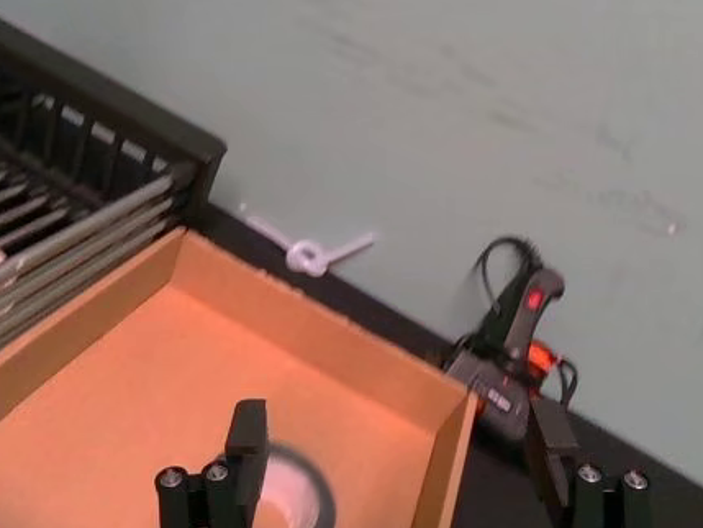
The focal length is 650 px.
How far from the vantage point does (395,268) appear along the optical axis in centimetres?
46.1

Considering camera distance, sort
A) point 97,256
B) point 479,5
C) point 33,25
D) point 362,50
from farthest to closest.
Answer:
point 33,25
point 362,50
point 479,5
point 97,256

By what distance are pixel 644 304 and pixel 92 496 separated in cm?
33.4

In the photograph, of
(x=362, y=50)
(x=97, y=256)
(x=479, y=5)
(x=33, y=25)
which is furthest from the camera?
(x=33, y=25)

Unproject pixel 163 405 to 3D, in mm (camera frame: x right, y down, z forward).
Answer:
(-94, 70, 329)

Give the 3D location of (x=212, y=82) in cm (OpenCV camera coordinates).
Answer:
(-9.9, -13.0, 45.7)

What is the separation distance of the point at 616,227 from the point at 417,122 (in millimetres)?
143

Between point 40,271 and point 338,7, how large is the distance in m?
0.241

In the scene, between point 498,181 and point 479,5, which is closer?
point 479,5

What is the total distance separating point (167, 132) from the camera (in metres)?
0.375

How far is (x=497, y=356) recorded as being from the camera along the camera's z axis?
0.385m

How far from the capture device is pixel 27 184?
411 millimetres

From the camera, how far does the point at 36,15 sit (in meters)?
0.496

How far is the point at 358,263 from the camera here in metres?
0.470

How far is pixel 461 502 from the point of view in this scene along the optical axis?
1.161ft

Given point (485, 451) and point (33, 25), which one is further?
point (33, 25)

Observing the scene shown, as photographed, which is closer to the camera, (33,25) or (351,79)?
(351,79)

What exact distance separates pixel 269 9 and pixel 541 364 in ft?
0.942

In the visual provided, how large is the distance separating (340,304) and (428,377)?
10.4 centimetres

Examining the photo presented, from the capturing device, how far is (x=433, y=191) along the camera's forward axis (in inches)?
16.84

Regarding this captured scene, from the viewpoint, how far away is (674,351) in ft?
1.370

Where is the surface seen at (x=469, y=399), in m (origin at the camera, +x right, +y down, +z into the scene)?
(0.066, 0.075, 0.363)

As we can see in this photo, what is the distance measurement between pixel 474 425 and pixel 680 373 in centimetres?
15.0
